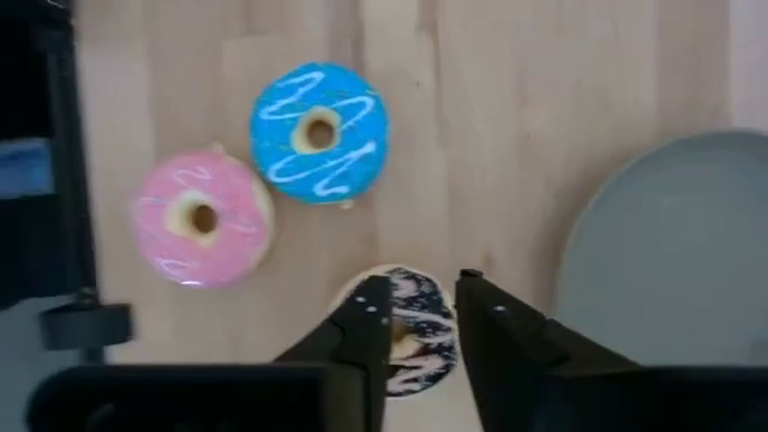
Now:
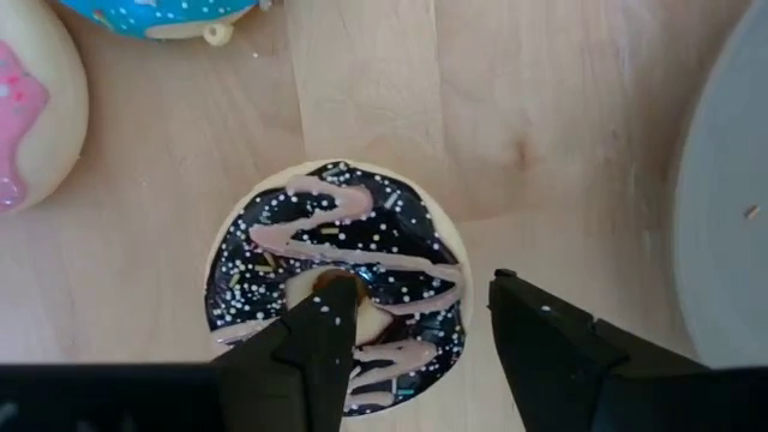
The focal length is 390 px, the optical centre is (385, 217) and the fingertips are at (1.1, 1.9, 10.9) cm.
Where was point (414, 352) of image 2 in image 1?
[433, 361]
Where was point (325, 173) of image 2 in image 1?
[394, 272]
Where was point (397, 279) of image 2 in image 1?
[426, 325]
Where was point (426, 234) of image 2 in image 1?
[440, 304]
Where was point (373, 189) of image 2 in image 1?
[417, 281]
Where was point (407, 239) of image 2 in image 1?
[431, 306]
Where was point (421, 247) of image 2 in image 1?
[438, 310]
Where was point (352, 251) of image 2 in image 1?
[405, 310]
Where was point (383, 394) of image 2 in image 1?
[416, 383]
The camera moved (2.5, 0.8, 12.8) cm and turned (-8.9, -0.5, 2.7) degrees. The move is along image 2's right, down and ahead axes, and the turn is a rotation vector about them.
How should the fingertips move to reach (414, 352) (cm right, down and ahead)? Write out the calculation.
Match in image 1: (433, 361)
Lens distortion: small
Without the rotation = (433, 361) rotated by (8.9, 0.5, -2.7) degrees = (439, 293)
Parallax in y = 293 - 352 = -59 px
Pixels from centre = 293 - 217 = 76 px
Depth = (focal length × move down - pixels from centre × move ahead) / parallax = (390 × 0.8 - 76 × 12.8) / (-59) = (312 - 972.8) / (-59) = -660.8 / (-59) = 11.2 cm
Right of the camera = (x - centre x) × depth / focal length = (414 - 385) × 11.2 / 390 = 0.8 cm
Down from the camera = (y - centre y) × depth / focal length = (352 - 217) × 11.2 / 390 = 3.9 cm
Offset = (right, down, depth) - fingertips = (0.8, 3.9, 11.2) - (1.1, 1.9, 10.9) = (-0.3, 2.0, 0.3) cm
Between the fingers? no
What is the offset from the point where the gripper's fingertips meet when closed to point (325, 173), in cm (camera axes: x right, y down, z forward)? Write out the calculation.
Match in image 1: (394, 272)
Lens distortion: small
Without the rotation = (394, 272) rotated by (8.9, 0.5, -2.7) degrees = (398, 211)
Parallax in x = 398 - 325 = 73 px
Pixels from centre = 398 - 385 = 13 px
Depth = (focal length × move right - pixels from centre × move ahead) / parallax = (390 × 2.5 - 13 × 12.8) / 73 = (975 - 166.4) / 73 = 808.6 / 73 = 11.1 cm
Right of the camera = (x - centre x) × depth / focal length = (325 - 385) × 11.1 / 390 = -1.7 cm
Down from the camera = (y - centre y) × depth / focal length = (173 - 217) × 11.1 / 390 = -1.3 cm
Offset = (right, down, depth) - fingertips = (-1.7, -1.3, 11.1) - (1.1, 1.9, 10.9) = (-2.8, -3.2, 0.2) cm
Between the fingers? no
